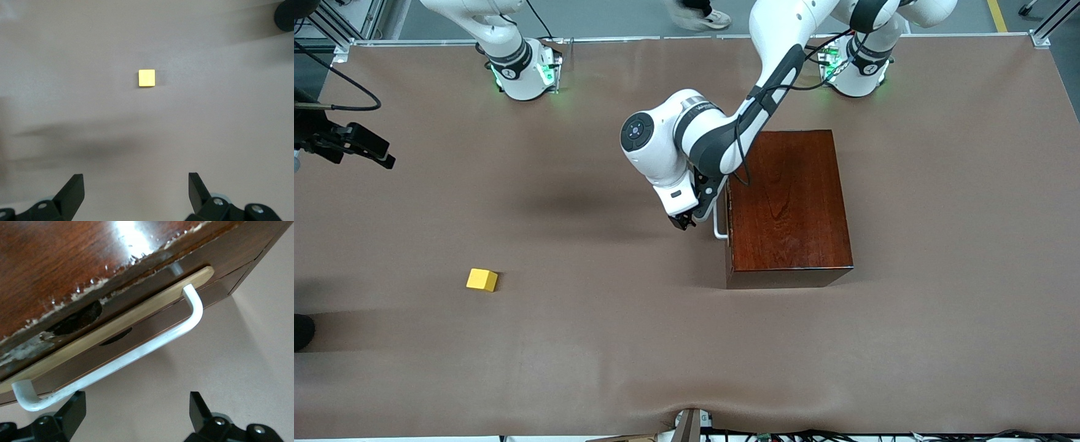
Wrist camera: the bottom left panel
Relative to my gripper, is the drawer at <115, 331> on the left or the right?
left
